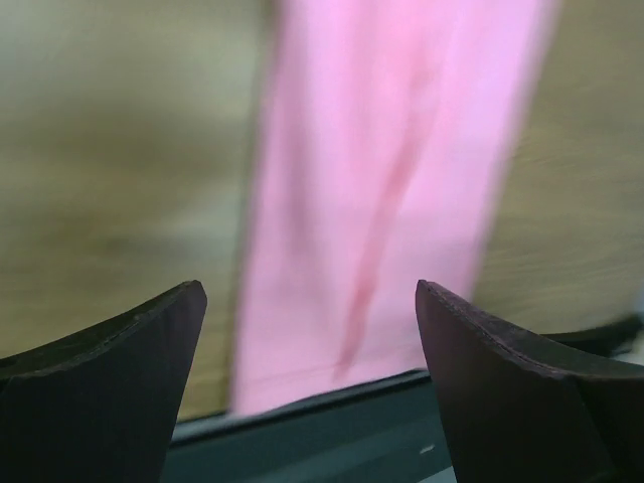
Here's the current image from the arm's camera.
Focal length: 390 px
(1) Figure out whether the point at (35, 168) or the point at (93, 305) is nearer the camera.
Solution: The point at (35, 168).
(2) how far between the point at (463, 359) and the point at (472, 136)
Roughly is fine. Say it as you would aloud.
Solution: Twenty-three centimetres.
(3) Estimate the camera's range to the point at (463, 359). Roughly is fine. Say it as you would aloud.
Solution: Ten centimetres.
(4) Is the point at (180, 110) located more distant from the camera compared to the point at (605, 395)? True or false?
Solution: True.
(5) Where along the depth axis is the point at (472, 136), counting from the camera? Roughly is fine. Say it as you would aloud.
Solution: Twenty-nine centimetres.
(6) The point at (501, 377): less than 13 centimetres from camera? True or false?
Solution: True.
